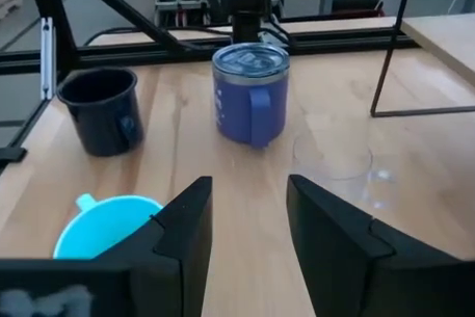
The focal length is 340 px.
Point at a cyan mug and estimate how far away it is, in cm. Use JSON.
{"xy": [109, 218], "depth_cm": 27.4}
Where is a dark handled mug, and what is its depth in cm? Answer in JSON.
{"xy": [91, 104], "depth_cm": 39.6}
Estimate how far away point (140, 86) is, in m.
0.60
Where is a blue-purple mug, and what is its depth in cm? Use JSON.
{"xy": [251, 63], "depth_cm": 42.9}
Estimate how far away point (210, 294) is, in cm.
29.4
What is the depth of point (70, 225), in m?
0.25
